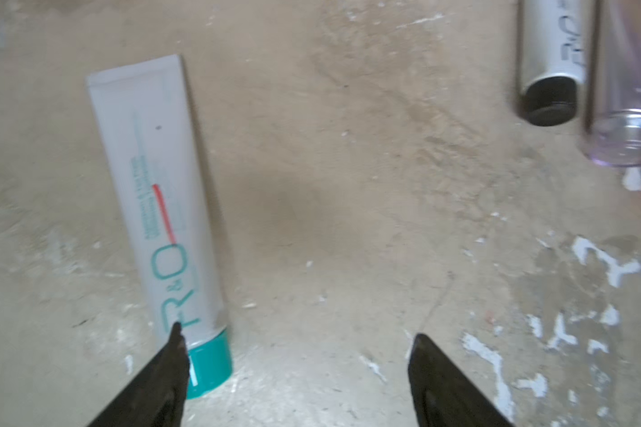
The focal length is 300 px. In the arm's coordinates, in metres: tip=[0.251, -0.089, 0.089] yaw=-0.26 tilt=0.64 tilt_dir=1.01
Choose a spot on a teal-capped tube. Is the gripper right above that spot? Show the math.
Teal-capped tube: pixel (155, 197)
Going straight down, the gripper lands at: (274, 298)
Error right in the picture ≈ -0.061 m
Error up in the picture ≈ 0.050 m
Picture right, in the arm's axes = (cos(yaw), sin(yaw)) = (cos(-0.26), sin(-0.26)) = (0.966, -0.257)
Picture up, in the arm's axes = (-sin(yaw), cos(yaw)) = (0.257, 0.966)
Move = error right · picture right + error up · picture up = -0.061 · (0.966, -0.257) + 0.050 · (0.257, 0.966) = (-0.046, 0.064) m
Target = tip + move = (0.251, -0.089) + (-0.046, 0.064) = (0.205, -0.025) m
Distance to move = √((-0.046)² + 0.064²) = 0.079 m
Lined up (within 0.02 m)? 0.079 ≥ 0.02, so no
